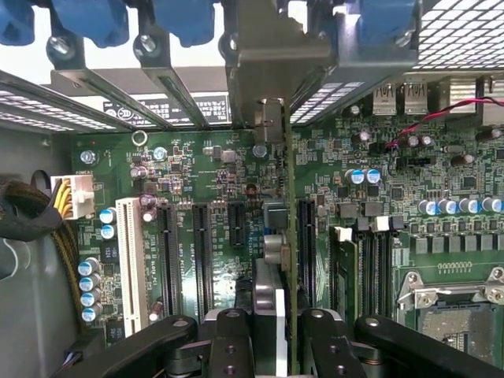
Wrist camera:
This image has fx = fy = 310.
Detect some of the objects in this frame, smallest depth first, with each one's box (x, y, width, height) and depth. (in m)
red and black wire: [386, 96, 118, 52], 0.131 m
black cable bundle: [0, 180, 84, 152], 0.132 m
white power connector: [50, 175, 44, 45], 0.166 m
green motherboard: [72, 117, 432, 250], 0.184 m

